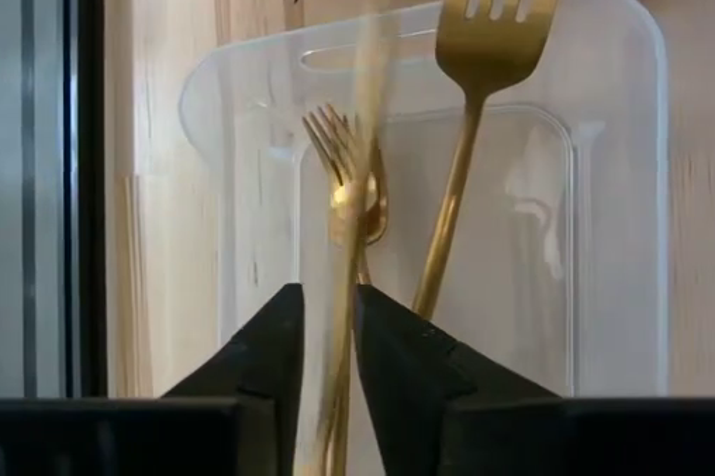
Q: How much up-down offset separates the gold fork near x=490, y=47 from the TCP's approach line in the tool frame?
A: 5.9 cm up
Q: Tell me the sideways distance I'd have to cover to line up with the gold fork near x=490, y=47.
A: 4.2 cm to the right
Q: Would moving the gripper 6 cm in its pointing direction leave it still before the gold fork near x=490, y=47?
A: No
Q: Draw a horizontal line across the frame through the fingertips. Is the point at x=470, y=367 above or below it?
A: Below
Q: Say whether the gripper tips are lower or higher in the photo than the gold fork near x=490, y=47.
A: Lower
